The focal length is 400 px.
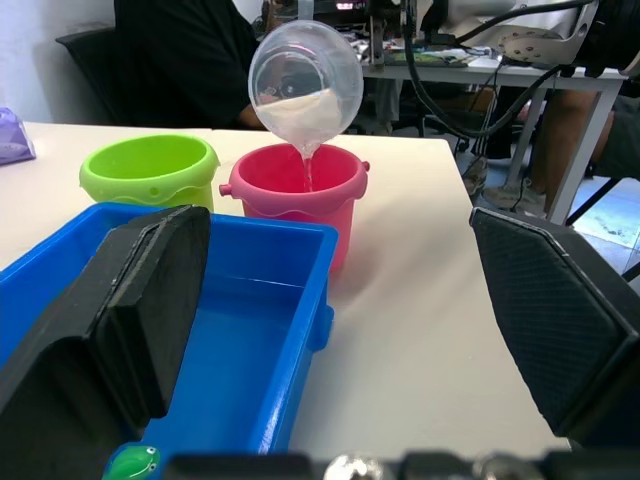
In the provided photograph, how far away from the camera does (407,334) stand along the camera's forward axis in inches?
12.12

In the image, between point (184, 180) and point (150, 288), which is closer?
point (150, 288)

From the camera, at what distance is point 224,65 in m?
0.883

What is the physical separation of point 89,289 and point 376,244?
0.352m

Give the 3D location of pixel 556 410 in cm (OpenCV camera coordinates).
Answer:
(4.2, 3.1, 6.8)

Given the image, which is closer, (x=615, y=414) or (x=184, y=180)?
(x=615, y=414)

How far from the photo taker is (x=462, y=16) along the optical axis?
0.319 m

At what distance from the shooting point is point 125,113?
90.1 centimetres

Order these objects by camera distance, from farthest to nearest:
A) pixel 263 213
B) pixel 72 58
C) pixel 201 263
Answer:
pixel 72 58 → pixel 263 213 → pixel 201 263

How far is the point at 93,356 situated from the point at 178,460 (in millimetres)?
20

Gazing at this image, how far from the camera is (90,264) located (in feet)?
0.209

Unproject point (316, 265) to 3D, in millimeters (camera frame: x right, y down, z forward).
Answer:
(-2, 17, 245)

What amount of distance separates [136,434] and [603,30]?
0.401m

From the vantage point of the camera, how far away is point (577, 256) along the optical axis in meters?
0.067

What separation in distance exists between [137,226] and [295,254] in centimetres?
21.5

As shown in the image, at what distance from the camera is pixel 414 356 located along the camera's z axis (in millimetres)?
291

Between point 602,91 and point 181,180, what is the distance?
3.905 feet

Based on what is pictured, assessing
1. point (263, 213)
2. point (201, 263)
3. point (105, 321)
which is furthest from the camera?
point (263, 213)

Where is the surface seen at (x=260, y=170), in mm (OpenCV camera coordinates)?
(-54, -63, 363)

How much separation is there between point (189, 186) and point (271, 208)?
0.258ft

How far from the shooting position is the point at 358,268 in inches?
14.43

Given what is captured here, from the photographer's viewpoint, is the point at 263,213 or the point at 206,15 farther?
the point at 206,15

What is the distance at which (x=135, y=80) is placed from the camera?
89.7cm
